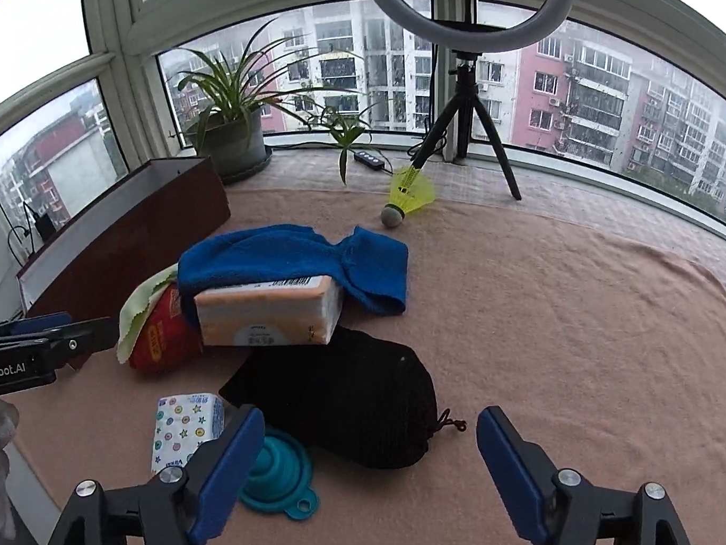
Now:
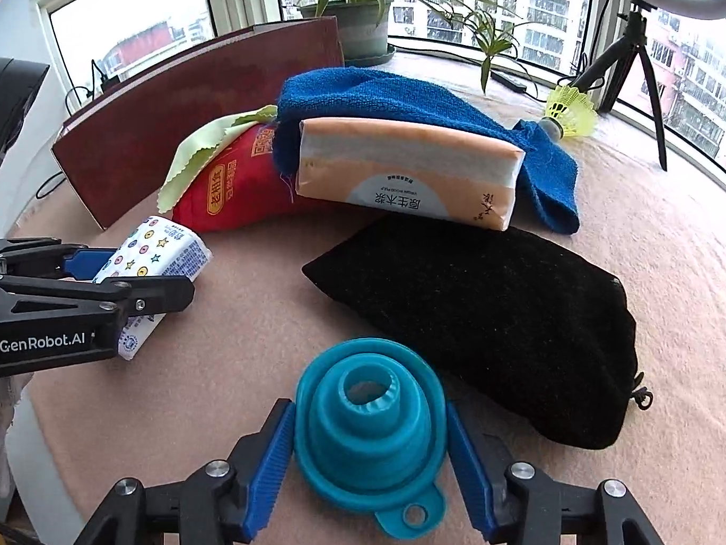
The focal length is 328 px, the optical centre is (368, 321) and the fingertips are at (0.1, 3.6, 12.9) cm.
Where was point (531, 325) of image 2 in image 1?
[348, 406]
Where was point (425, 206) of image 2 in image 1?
[276, 340]
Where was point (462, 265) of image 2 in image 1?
[304, 374]
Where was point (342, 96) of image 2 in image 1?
[214, 273]
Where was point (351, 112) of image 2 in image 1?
[223, 283]
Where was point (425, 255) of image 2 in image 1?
[283, 372]
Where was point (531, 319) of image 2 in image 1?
[347, 402]
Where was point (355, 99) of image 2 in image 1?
[222, 274]
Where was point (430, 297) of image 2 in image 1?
[287, 400]
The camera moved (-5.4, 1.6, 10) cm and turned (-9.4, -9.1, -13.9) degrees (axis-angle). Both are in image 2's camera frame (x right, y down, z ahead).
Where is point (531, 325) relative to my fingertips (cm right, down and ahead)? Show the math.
Match in image 1: (348, 406)
Lens distortion: too large to triangulate
Depth ≈ 11.2 cm
Right of the camera ≈ 6.1 cm
Down from the camera ≈ 0.1 cm
Offset = (right, down, depth) - fingertips = (6.1, 0.1, 11.2) - (0.1, 3.6, 12.9) = (6.0, -3.5, -1.7) cm
Is that point where the fingertips would close? no
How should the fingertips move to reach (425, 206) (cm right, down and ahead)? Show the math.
Match in image 1: (276, 340)
Lens distortion: too large to triangulate
Depth ≈ 14.4 cm
Right of the camera ≈ 2.6 cm
Down from the camera ≈ -5.3 cm
Offset = (right, down, depth) - fingertips = (2.6, -5.3, 14.4) - (0.1, 3.6, 12.9) = (2.5, -8.9, 1.5) cm
Is that point where the fingertips would close? no
